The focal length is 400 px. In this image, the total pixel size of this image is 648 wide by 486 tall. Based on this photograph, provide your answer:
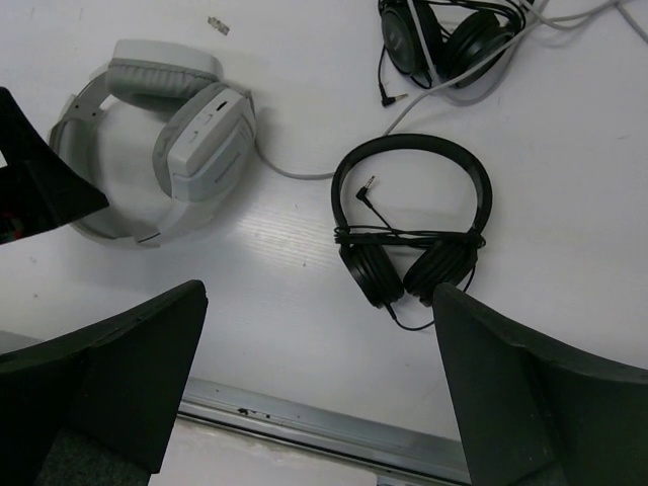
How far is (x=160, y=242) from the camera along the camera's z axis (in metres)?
0.39

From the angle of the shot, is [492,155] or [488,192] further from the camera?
[492,155]

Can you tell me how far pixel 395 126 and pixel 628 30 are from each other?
9.98 inches

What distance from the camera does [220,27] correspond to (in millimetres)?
449

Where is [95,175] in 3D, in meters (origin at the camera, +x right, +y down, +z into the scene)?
(-0.268, -0.073, 0.446)

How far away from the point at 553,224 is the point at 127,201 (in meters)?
0.45

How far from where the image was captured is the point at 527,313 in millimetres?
380

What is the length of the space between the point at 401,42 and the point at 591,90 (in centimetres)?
20.1

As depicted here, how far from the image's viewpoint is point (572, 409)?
6.3 centimetres

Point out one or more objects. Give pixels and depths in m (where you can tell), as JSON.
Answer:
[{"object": "black on-ear headphone", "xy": [410, 233]}, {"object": "table", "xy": [319, 335], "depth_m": 0.399}, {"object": "metal rail", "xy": [334, 430], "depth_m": 0.390}]

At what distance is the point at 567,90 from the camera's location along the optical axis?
0.40 metres

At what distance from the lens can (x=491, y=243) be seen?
391 mm

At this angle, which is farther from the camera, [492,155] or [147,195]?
[147,195]

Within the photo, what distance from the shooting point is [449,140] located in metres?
0.41

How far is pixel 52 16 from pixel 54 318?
359 mm

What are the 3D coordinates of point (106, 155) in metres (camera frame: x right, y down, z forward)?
(-0.256, -0.096, 0.447)

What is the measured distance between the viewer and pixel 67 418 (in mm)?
73

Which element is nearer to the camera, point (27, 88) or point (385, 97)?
point (385, 97)
